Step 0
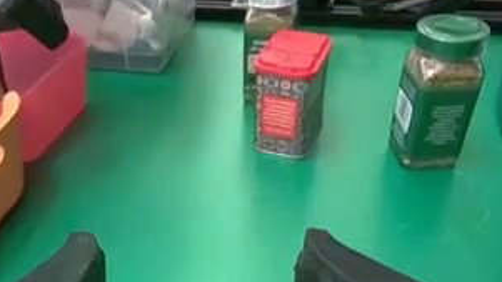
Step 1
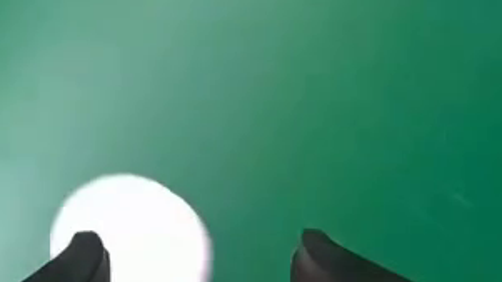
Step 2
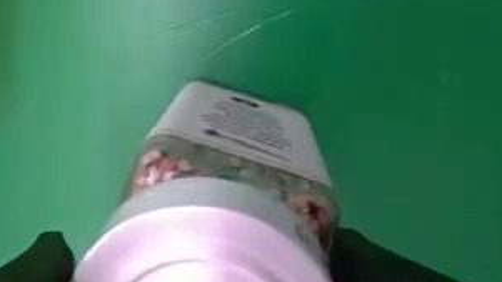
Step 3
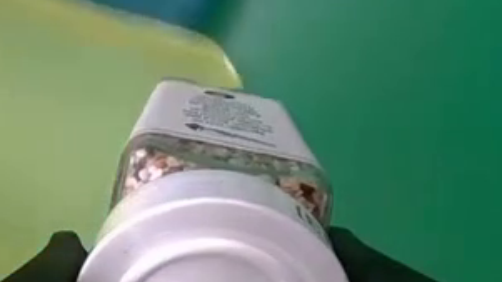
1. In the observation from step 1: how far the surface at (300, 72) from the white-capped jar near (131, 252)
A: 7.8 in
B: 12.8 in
A
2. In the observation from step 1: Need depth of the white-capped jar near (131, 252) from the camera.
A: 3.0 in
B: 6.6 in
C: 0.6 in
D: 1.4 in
B
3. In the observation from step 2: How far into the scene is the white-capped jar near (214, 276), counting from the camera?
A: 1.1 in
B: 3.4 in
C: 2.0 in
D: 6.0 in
B
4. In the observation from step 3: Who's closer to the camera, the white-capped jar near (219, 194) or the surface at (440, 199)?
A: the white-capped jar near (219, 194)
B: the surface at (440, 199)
A
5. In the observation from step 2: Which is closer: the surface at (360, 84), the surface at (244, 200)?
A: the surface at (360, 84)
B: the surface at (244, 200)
B
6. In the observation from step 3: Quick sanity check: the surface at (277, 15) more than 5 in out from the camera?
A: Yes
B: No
A
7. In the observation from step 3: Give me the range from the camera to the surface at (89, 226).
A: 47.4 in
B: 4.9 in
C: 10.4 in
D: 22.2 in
C
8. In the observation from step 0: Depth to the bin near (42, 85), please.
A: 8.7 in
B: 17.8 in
B
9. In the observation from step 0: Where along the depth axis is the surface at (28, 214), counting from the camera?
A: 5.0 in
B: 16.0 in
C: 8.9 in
B
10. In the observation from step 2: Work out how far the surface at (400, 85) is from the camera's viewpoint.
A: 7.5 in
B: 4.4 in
A
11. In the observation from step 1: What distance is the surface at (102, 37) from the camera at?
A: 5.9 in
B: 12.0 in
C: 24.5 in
B
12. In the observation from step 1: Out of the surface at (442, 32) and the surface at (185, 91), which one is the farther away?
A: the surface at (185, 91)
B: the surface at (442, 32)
B
